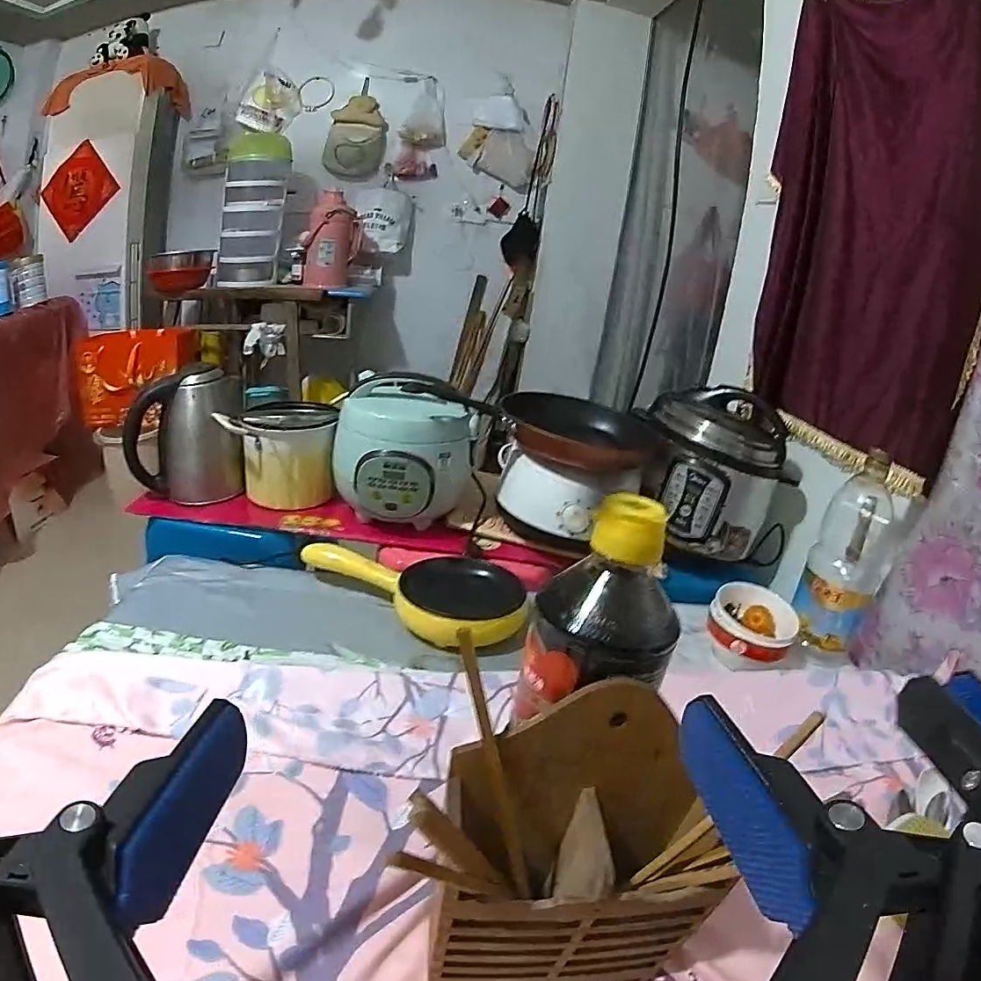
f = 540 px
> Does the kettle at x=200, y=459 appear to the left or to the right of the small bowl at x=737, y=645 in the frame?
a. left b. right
a.
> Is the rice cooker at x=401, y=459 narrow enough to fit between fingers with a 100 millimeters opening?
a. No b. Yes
a.
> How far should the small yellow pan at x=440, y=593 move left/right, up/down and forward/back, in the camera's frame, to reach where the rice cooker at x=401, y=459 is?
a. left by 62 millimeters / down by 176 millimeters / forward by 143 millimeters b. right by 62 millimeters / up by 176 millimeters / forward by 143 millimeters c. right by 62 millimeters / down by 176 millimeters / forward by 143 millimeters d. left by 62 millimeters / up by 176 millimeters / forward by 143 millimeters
d.
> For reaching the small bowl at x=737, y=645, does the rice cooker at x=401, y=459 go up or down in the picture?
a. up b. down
b.
